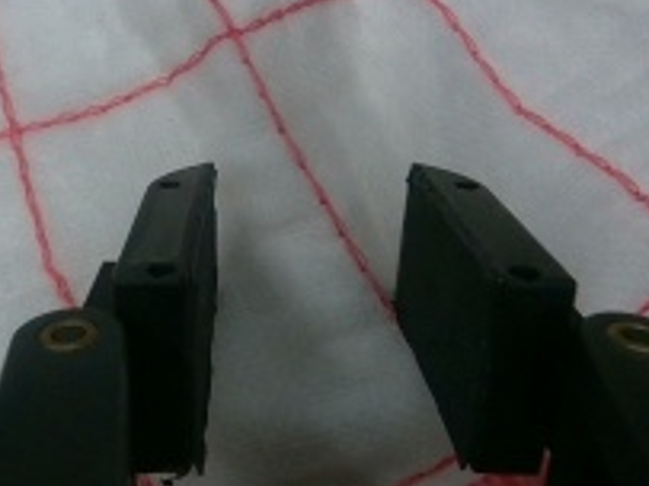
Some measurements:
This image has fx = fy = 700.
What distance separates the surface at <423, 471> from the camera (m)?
About 0.101 m
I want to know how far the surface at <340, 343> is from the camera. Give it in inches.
About 4.1 in
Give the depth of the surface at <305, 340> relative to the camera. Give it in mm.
About 104 mm
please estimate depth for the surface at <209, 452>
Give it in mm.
About 98 mm
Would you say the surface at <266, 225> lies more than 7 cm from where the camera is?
Yep
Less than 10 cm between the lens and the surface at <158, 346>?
Yep
